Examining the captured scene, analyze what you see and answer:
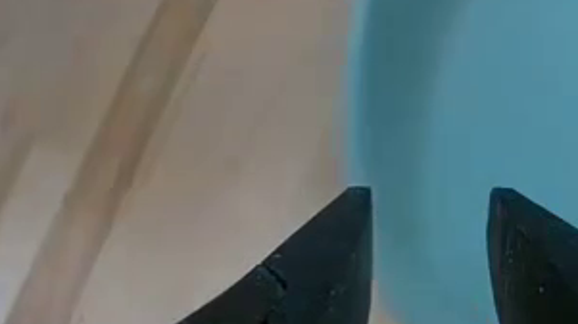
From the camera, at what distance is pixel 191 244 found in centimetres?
14.4

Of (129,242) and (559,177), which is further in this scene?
(559,177)

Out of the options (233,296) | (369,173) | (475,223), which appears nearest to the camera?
(233,296)

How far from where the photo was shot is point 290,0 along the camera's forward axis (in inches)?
5.34

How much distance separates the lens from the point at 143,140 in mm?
136

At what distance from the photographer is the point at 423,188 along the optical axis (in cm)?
14.9

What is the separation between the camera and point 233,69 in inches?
5.38

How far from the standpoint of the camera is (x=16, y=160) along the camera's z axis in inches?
5.18

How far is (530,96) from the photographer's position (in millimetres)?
153

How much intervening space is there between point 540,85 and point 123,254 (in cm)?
10.7

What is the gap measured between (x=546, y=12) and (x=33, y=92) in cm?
11.8

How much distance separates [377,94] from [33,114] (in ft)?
0.227

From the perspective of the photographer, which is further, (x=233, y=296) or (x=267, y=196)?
(x=267, y=196)

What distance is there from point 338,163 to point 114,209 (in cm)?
5.0

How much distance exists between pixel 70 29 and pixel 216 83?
0.030 m

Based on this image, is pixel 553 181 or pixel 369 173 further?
pixel 553 181

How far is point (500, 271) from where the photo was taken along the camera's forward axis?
0.094 meters

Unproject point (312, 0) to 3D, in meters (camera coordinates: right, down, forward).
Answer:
(0.005, -0.036, 0.137)

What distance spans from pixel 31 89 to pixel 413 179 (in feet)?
0.275

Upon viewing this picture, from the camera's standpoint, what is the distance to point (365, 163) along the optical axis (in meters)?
0.134

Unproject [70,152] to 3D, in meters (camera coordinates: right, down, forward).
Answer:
(-0.043, -0.002, 0.133)

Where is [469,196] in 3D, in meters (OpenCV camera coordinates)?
(0.046, 0.009, 0.155)

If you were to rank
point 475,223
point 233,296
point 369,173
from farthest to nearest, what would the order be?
point 475,223, point 369,173, point 233,296
